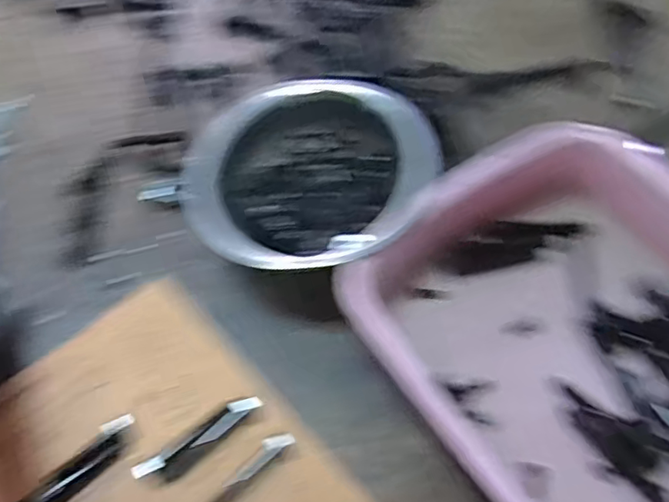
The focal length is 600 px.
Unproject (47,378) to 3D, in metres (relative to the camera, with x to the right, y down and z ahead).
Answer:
(-0.214, 0.095, 0.425)

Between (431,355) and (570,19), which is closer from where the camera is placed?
(431,355)

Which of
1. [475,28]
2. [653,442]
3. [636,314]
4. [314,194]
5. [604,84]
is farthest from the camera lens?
[475,28]

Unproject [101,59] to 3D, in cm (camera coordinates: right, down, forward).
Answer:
(-24.6, -20.2, 62.3)

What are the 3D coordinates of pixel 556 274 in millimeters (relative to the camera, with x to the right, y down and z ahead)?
(163, 18, 457)

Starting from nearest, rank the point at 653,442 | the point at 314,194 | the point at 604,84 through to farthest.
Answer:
1. the point at 653,442
2. the point at 314,194
3. the point at 604,84

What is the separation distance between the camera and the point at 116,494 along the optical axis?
0.38 meters

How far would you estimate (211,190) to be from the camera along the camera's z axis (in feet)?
1.55

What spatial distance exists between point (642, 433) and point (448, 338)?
13.4 centimetres

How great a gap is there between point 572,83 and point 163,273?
1.371 ft

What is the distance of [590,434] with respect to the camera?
40.0 cm

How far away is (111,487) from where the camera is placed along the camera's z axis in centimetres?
38.0

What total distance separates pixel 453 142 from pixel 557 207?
113mm

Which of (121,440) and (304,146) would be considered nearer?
(121,440)

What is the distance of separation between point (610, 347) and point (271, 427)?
0.24 metres

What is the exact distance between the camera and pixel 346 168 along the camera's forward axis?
0.52 metres

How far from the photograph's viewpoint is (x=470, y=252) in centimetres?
47.4

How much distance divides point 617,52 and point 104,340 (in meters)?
0.56

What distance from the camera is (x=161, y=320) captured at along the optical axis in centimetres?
46.4

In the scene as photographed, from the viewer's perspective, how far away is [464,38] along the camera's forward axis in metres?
0.64

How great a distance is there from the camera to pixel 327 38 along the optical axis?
643 millimetres

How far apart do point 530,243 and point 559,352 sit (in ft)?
0.29

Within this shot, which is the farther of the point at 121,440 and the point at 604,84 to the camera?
the point at 604,84
